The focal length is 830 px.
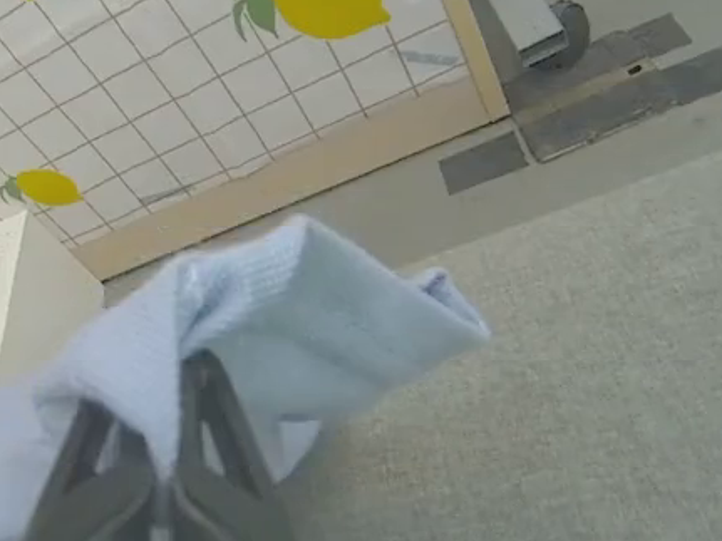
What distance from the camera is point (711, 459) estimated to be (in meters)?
0.215

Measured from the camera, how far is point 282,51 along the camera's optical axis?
0.731 m

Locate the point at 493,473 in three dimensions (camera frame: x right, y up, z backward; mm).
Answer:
(33, -53, -231)

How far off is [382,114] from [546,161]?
0.145 m

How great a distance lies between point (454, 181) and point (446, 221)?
0.045 meters

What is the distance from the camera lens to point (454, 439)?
24.1 centimetres

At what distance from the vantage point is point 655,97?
764mm

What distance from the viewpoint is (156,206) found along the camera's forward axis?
2.761 ft

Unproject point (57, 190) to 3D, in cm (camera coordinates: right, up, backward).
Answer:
(-30.3, 8.4, -80.3)

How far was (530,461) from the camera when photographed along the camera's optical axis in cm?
22.9

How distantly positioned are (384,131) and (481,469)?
60.5 cm

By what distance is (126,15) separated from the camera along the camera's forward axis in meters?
0.678

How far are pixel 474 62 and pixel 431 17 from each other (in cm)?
6.0

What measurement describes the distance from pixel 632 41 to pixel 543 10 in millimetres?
89

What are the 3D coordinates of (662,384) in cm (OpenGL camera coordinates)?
(7.3, -2.9, -23.2)

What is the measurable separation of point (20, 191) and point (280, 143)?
10.62 inches

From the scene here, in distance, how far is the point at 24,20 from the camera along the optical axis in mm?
662

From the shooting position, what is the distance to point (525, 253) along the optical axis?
28.5 centimetres
